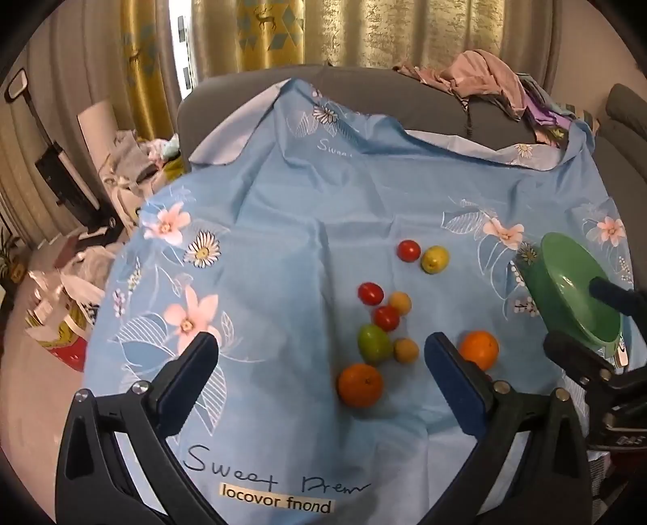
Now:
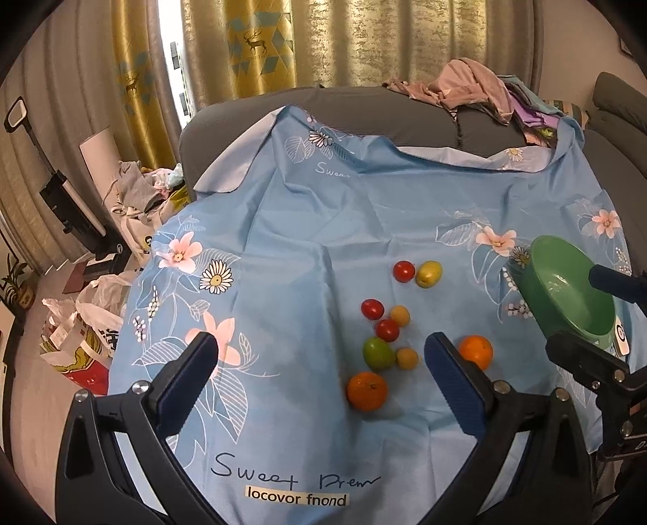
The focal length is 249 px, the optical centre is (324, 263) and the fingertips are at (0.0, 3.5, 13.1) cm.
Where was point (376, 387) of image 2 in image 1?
[371, 382]
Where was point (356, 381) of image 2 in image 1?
[348, 374]
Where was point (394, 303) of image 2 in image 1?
[394, 288]
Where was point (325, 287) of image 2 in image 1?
[320, 266]
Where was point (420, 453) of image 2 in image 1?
[415, 458]
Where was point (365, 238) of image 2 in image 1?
[367, 217]
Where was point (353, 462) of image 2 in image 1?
[341, 465]
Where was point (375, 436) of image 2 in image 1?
[367, 437]
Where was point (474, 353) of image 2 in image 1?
[480, 350]
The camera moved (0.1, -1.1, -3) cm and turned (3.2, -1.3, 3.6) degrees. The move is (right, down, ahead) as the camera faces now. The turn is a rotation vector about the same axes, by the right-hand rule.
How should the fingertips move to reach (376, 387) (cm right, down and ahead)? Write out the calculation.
Match in image 1: (371, 382)
Lens distortion: large, but it has little effect on this depth
Without the rotation = (371, 382) rotated by (-3.2, 1.3, -3.6) degrees = (386, 397)
Parallax in x = 386 - 376 = 10 px
Pixels from centre = 386 - 324 = 62 px
Depth = (focal length × move right - pixels from centre × move ahead) / parallax = (249 × 0.1 - 62 × (-3)) / 10 = (24.9 - (-186)) / 10 = 210.9 / 10 = 21.1 cm
Right of the camera ≈ 4.9 cm
Down from the camera ≈ 11.8 cm
From the fingertips = (right, down, depth) - fingertips = (4.9, 11.8, 21.1) - (0.0, 3.5, 13.1) = (4.9, 8.3, 8.0) cm
Would the fingertips close on that exact spot? no
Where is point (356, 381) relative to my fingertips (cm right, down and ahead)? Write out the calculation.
Match in image 1: (348, 374)
Lens distortion: small
Without the rotation = (348, 374) rotated by (-3.2, 1.3, -3.6) degrees = (362, 389)
Parallax in y = 389 - 381 = 8 px, too small to triangulate
Estimated depth ≈ 22.3 cm
Right of the camera ≈ 3.1 cm
Down from the camera ≈ 11.6 cm
From the fingertips = (right, down, depth) - fingertips = (3.1, 11.6, 22.3) - (0.0, 3.5, 13.1) = (3.1, 8.1, 9.2) cm
Would the fingertips close on that exact spot? no
